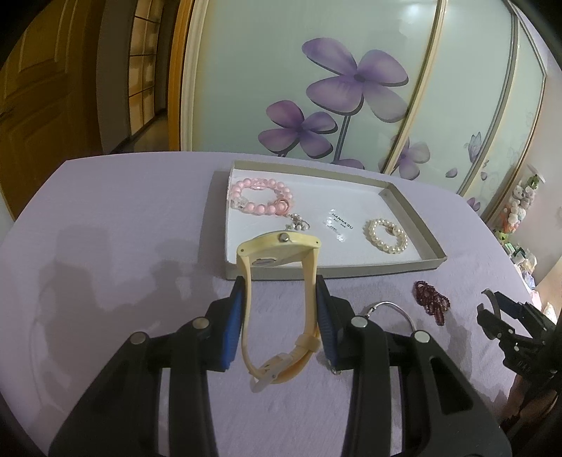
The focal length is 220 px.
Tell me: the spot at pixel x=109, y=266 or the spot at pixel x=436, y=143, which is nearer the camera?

the spot at pixel x=109, y=266

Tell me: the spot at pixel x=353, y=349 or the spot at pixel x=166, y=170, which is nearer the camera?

the spot at pixel x=353, y=349

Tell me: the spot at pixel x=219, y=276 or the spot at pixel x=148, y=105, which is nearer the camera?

the spot at pixel x=219, y=276

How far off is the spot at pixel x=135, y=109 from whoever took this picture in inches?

approximately 74.1 inches

